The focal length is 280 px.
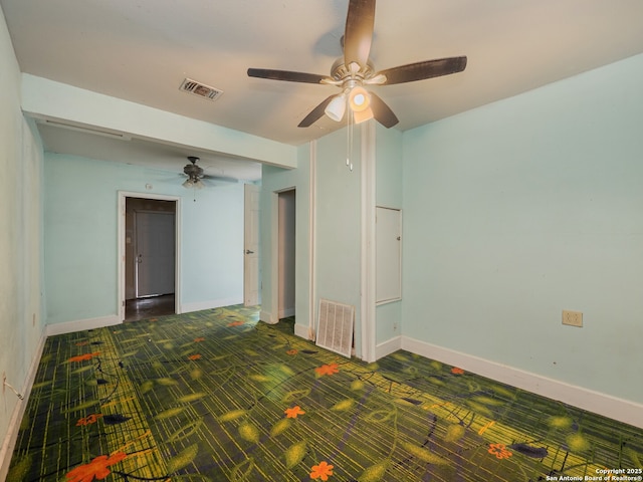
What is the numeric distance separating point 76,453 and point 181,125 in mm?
2764

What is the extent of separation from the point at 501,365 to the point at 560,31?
8.53 ft

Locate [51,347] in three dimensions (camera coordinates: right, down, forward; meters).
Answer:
(-3.24, 1.29, 3.33)

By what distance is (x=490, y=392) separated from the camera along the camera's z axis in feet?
7.84

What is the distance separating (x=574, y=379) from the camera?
2.21 m

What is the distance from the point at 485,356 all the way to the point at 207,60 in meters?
3.49

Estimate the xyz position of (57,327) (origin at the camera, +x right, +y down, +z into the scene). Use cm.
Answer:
(-364, 120, 382)

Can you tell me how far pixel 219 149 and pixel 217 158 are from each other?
1170mm

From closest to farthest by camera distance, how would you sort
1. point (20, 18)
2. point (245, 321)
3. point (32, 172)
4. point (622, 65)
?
point (20, 18), point (622, 65), point (32, 172), point (245, 321)

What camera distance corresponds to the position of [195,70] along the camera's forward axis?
213 centimetres

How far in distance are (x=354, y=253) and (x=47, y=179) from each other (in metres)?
4.33

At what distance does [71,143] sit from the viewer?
3.48 m

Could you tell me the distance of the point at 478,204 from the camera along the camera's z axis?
8.97 feet

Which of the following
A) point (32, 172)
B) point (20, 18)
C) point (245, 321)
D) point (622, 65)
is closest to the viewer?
point (20, 18)

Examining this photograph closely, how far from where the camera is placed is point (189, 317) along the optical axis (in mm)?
4684

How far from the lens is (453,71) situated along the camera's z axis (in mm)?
1507

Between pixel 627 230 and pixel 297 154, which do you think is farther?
pixel 297 154

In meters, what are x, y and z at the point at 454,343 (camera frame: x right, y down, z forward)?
(1.39, 1.07, 2.89)

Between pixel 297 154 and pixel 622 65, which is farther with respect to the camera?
pixel 297 154

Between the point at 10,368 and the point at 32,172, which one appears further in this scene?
the point at 32,172

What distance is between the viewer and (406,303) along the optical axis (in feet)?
10.8

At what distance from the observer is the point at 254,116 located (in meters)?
2.90

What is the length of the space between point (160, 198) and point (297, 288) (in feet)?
9.95
